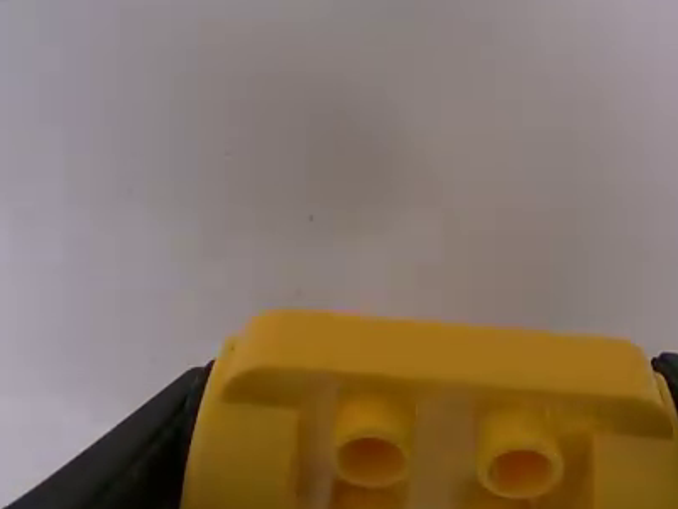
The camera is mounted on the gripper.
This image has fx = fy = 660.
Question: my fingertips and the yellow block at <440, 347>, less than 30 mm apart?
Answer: yes

